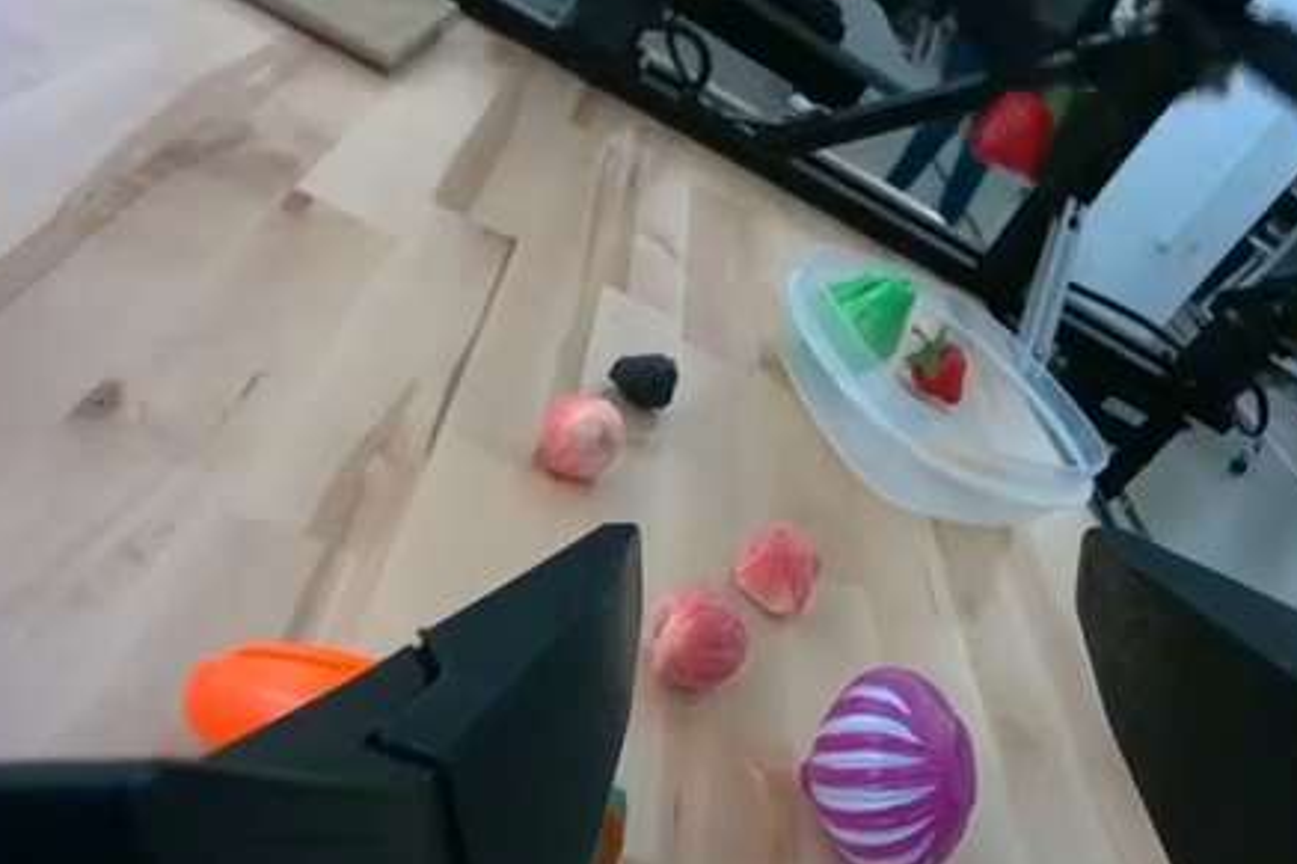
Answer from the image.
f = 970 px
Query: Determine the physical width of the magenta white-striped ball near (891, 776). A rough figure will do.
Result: approximately 5 centimetres
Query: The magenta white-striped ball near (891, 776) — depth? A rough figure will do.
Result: approximately 26 centimetres
